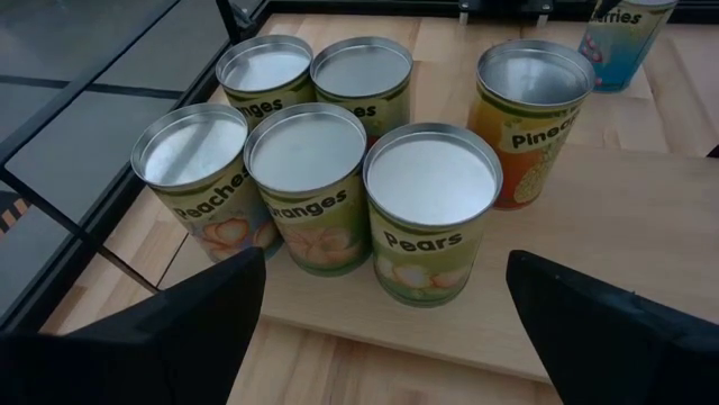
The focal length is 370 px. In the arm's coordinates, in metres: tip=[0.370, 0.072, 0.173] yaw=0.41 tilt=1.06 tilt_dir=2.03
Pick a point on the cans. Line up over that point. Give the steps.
Cans: at (425, 242)
Going straight down, the gripper lands at: (398, 326)
Error right in the image ≈ 0.015 m
Error up in the image ≈ 0.045 m
Image right, in the arm's axes = (cos(yaw), sin(yaw)) = (cos(0.41), sin(0.41)) = (0.917, 0.399)
Image up, in the arm's axes = (-sin(yaw), cos(yaw)) = (-0.399, 0.917)
Move = error right × image right + error up × image up = 0.015 × (0.917, 0.399) + 0.045 × (-0.399, 0.917) = (-0.004, 0.047) m
New position = tip + move = (0.370, 0.072) + (-0.004, 0.047) = (0.366, 0.119) m
Length of the move = √((-0.004)² + 0.047²) = 0.047 m
Already lined up (within 0.02 m)? 0.047 ≥ 0.02, so no
